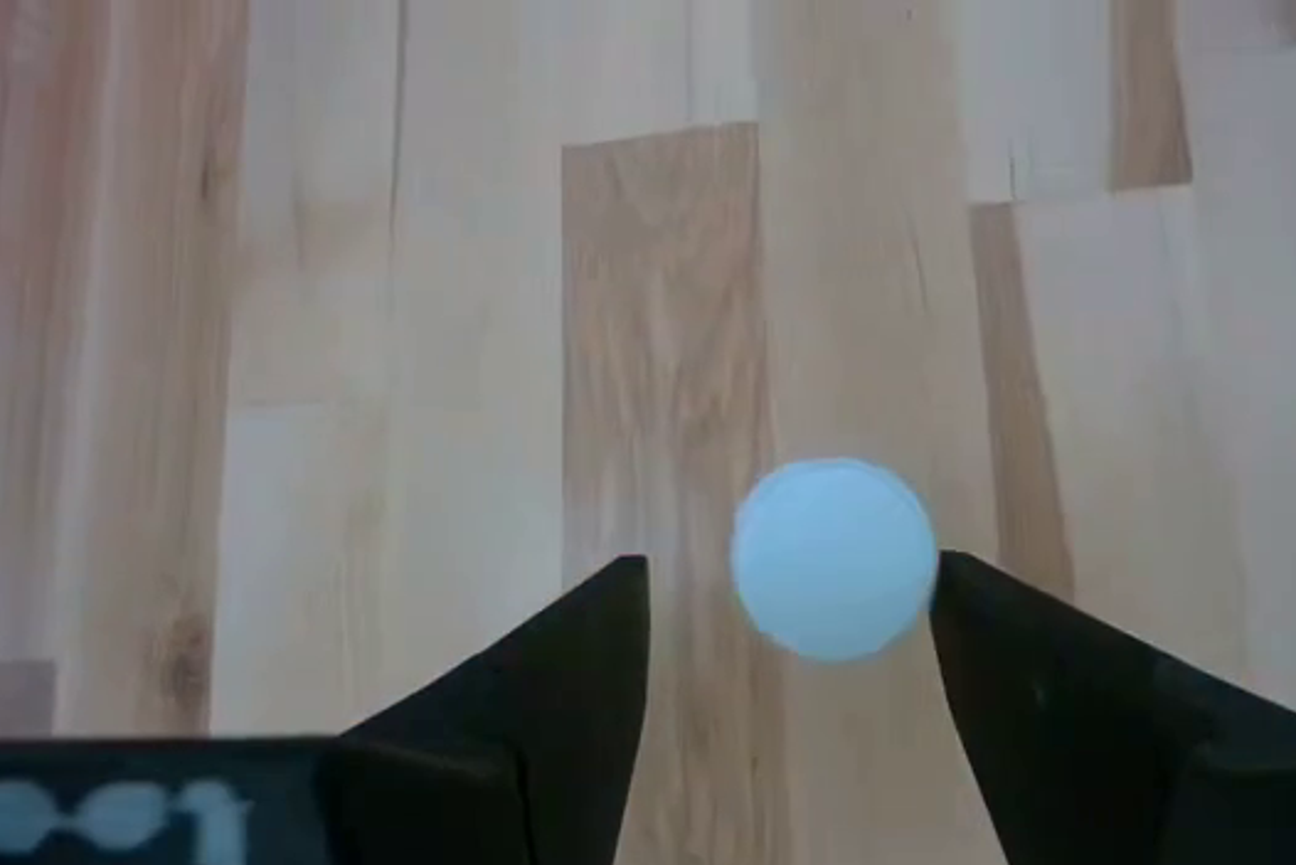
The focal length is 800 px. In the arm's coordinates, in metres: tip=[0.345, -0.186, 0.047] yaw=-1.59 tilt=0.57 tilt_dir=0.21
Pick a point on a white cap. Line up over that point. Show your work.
White cap: at (836, 558)
Going straight down, the gripper lands at: (800, 592)
Error right in the picture ≈ 0.006 m
Error up in the picture ≈ 0.004 m
Picture right, in the arm's axes = (cos(yaw), sin(yaw)) = (cos(-1.59), sin(-1.59)) = (-0.019, -1.000)
Picture up, in the arm's axes = (-sin(yaw), cos(yaw)) = (1.000, -0.019)
Move = error right * picture right + error up * picture up = 0.006 * (-0.019, -1.000) + 0.004 * (1.000, -0.019) = (0.004, -0.006) m
Goal = tip + move = (0.345, -0.186) + (0.004, -0.006) = (0.349, -0.192) m
Length of the move = sqrt(0.004^2 + (-0.006)^2) = 0.007 m
Lined up to begin with (within 0.02 m)? 0.007 < 0.02, so yes
